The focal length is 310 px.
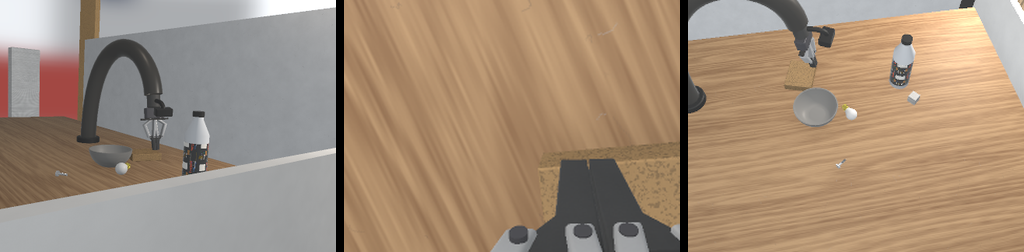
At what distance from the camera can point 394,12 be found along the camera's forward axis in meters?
0.156

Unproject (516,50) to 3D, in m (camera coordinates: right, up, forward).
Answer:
(0.003, 0.036, 0.148)

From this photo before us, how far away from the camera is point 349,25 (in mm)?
162

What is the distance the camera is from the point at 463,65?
15.5cm

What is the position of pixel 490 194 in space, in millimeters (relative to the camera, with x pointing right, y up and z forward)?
(-10, -34, 166)

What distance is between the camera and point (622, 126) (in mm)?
145

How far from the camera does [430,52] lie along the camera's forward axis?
0.157 m

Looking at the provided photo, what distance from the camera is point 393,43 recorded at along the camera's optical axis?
0.160 m

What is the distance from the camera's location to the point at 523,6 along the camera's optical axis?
0.468 ft

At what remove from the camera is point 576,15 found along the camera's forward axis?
0.454 feet

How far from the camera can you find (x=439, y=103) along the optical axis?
0.161m
